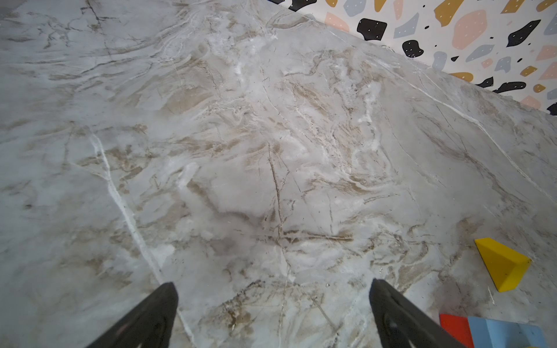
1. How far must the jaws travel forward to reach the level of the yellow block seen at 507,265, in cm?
9.6
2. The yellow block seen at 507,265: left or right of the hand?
right
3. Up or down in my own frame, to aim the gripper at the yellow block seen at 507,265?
down
